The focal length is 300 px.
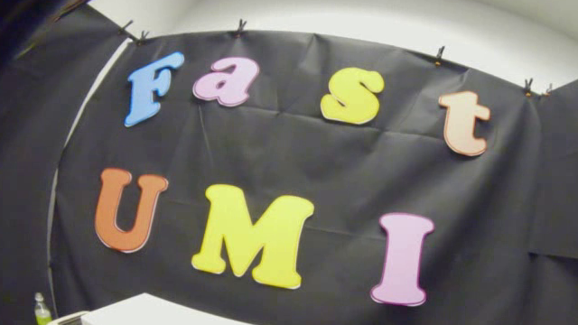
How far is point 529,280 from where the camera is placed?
2.048ft

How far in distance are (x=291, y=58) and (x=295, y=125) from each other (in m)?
0.354

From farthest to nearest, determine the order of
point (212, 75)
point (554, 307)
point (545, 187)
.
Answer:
point (212, 75) > point (545, 187) > point (554, 307)

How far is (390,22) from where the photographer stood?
1.161 meters

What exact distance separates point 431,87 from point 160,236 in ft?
3.751

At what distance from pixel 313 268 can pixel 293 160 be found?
1.293 ft

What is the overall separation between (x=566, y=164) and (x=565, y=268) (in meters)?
0.406

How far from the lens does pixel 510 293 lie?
0.634 m

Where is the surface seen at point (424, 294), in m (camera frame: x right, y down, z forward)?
(0.408, 0.459, 0.730)

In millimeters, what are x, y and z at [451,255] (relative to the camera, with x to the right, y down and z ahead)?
(508, 326, 762)

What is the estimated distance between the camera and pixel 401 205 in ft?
2.811

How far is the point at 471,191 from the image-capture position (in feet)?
2.623

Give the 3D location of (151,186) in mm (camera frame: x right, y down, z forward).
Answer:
(-494, 59, 944)

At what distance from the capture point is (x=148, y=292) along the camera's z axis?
820 millimetres

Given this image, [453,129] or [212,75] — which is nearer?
[453,129]

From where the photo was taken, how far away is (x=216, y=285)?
2.705 ft

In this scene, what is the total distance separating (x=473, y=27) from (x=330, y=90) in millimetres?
884

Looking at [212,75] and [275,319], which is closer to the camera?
[275,319]

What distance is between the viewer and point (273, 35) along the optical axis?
3.728 ft

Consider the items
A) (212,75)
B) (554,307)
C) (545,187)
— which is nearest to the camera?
(554,307)

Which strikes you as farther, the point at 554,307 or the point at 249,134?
the point at 249,134

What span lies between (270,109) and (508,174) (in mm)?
888

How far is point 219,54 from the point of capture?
3.714 feet
